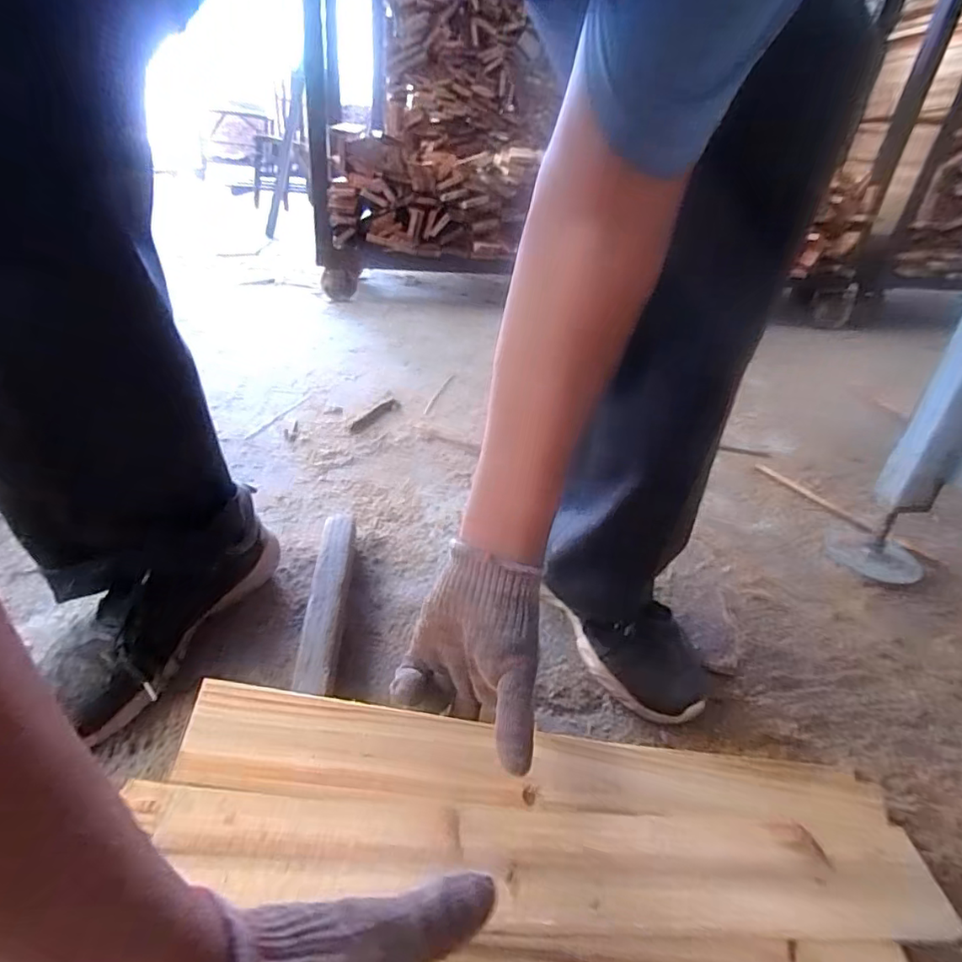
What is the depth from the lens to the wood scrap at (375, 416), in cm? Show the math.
Edges: (347, 431), (396, 399)
Real span across the line of sight ≈ 10.8 cm
Span in pixels = √((396 − 347)² + (431 − 399)²) = 59 px
Focal length ≈ 550 px
Distance = focal length × real span / span in pixels = 550 × 10.8 / 59 = 100.7 cm
